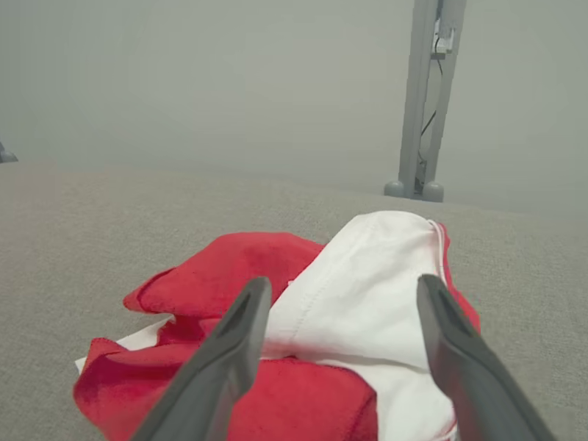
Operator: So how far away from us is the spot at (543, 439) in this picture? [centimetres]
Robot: 5.5 centimetres.
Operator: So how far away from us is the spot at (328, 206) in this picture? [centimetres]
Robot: 41.2 centimetres.
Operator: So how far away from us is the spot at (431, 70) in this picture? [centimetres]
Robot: 58.3 centimetres.
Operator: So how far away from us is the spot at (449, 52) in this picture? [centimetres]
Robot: 55.7 centimetres.
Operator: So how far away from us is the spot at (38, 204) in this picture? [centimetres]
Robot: 45.6 centimetres.
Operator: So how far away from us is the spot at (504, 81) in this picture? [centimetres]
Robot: 54.9 centimetres.
